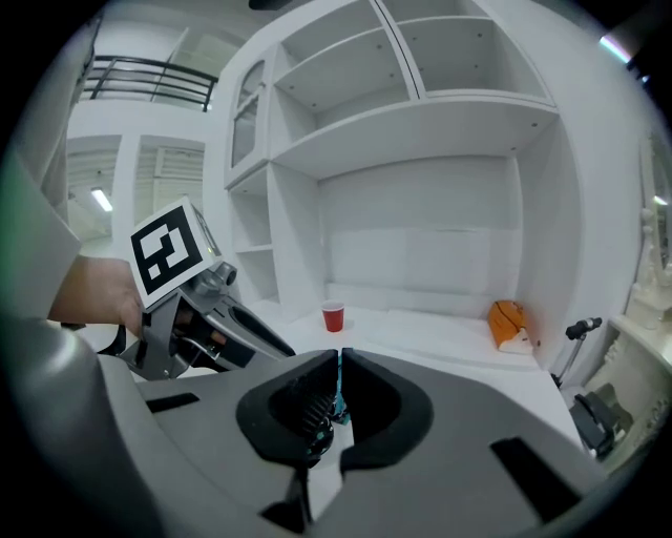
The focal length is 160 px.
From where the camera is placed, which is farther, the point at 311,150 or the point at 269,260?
the point at 269,260

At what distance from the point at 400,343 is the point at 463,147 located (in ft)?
1.788

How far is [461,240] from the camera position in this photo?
399 millimetres

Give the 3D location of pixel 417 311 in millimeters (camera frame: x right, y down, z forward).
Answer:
(263, 143, 495)

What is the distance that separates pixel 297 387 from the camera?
0.213 ft

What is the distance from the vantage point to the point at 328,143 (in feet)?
1.083

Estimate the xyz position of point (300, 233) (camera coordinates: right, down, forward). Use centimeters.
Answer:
(-13.1, -12.1, 51.9)

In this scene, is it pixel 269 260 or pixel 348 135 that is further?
pixel 269 260

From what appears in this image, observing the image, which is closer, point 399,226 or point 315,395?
point 315,395

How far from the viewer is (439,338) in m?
0.347

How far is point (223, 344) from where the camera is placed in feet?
0.402

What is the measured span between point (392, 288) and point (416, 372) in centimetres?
49.1

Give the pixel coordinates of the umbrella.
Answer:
[339,377]

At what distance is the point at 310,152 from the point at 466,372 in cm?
63.6

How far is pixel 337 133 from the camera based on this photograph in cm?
29.3

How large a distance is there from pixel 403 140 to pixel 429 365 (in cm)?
52.4

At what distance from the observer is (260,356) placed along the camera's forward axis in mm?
136

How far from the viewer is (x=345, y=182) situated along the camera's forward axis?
54.3 centimetres
